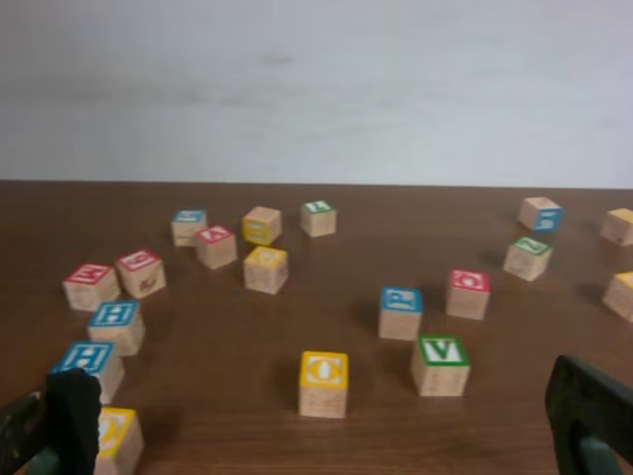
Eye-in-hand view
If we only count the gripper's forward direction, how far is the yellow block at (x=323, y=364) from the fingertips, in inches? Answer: Approx. 6.1 inches.
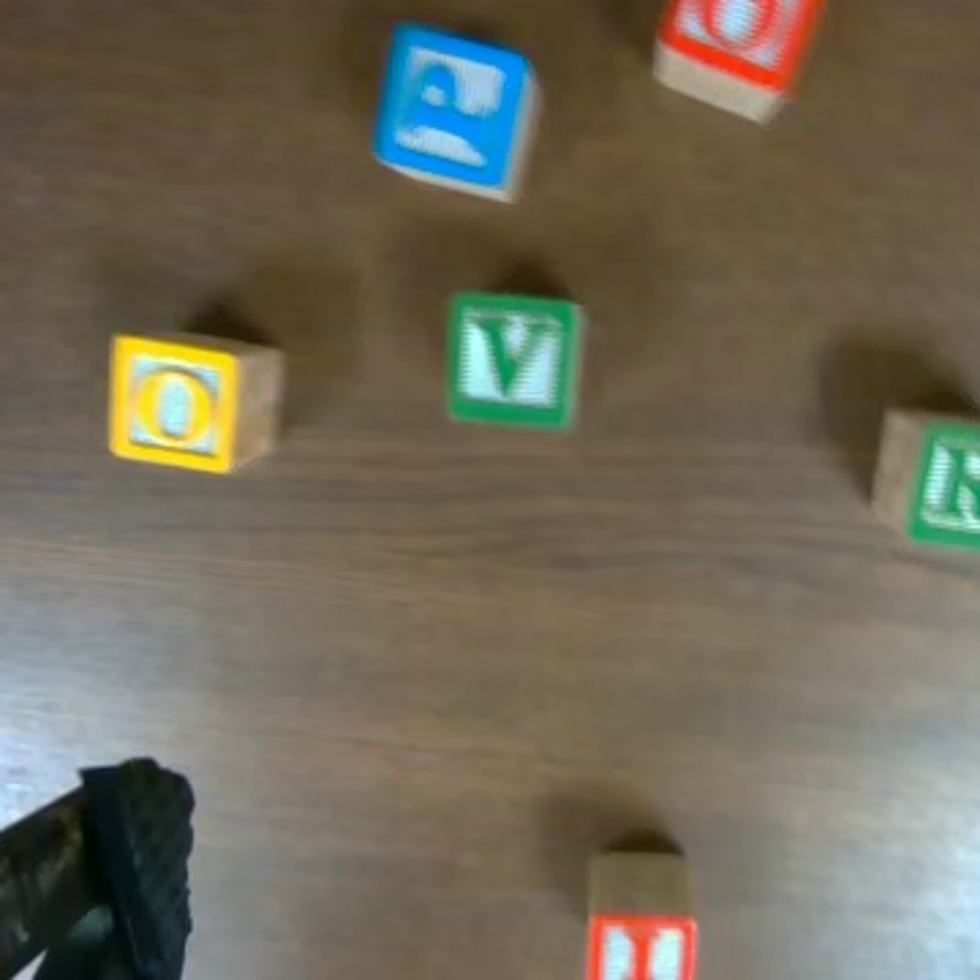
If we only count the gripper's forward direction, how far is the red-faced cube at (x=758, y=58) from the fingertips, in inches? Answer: Approx. 6.1 inches.
